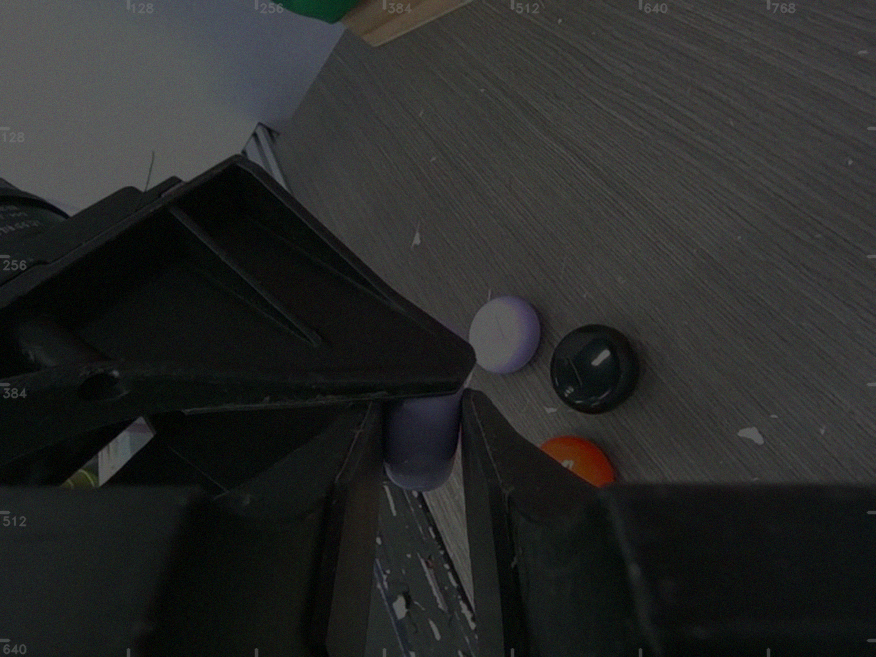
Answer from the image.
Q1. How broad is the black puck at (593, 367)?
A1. The black puck at (593, 367): about 47 mm.

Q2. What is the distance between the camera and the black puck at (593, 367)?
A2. About 282 mm from the camera.

